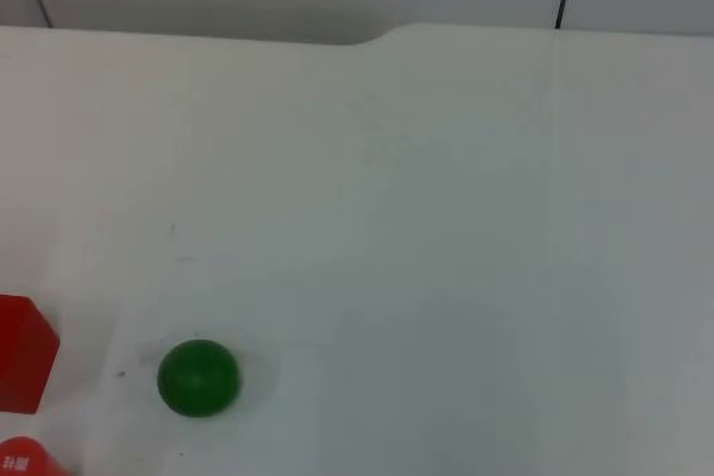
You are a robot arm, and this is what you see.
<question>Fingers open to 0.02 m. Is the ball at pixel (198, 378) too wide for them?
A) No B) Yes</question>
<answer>B</answer>
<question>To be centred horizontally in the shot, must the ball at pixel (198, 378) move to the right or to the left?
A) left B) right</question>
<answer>B</answer>
